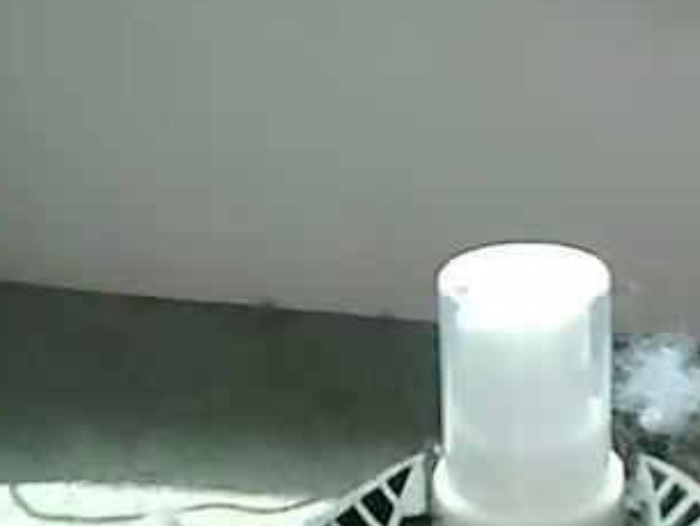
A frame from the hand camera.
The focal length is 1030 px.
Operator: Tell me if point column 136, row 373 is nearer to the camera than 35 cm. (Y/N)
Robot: N
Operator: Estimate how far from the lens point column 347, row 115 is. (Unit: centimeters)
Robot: Approximately 50.9 cm
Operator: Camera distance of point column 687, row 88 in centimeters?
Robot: Approximately 48.9 cm
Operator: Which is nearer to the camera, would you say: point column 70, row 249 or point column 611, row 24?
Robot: Point column 611, row 24
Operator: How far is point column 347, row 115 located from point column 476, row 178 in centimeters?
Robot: Approximately 7.3 cm
